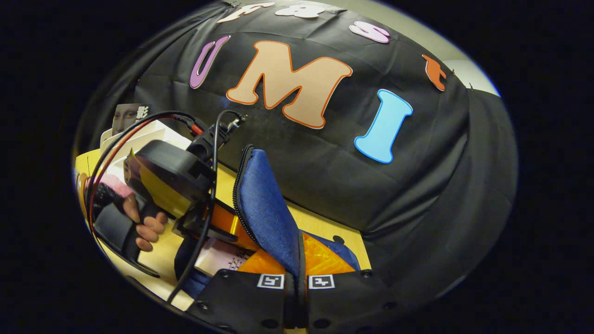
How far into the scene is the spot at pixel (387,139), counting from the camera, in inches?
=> About 18.4in
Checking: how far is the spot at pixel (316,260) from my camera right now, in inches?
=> About 3.4in
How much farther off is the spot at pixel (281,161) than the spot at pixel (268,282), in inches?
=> About 19.8in
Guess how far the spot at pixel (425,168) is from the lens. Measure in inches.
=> About 18.5in
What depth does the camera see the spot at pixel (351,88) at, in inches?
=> About 16.7in
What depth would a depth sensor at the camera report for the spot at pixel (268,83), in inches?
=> About 17.2in
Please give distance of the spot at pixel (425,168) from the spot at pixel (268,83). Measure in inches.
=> About 29.1in
